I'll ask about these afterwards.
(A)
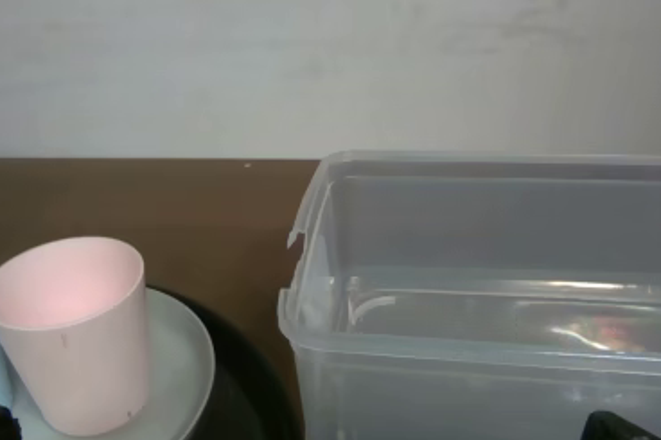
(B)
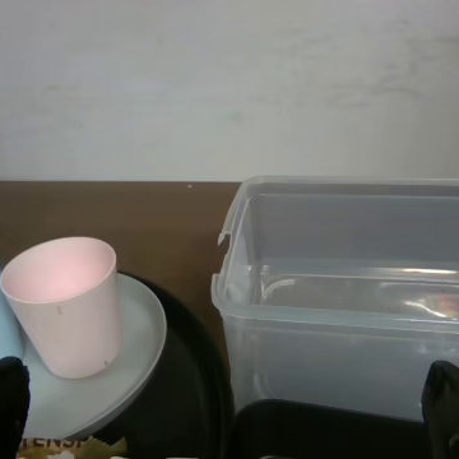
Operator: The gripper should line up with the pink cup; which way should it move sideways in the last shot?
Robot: Left.
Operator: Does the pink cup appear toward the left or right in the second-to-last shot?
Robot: Left.
